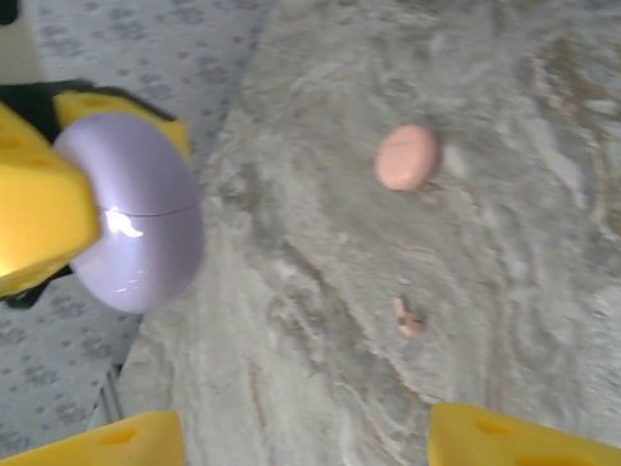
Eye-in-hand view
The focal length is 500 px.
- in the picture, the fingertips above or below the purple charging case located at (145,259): below
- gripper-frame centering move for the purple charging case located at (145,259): left 34 mm; up 22 mm
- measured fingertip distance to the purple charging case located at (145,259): 49 mm
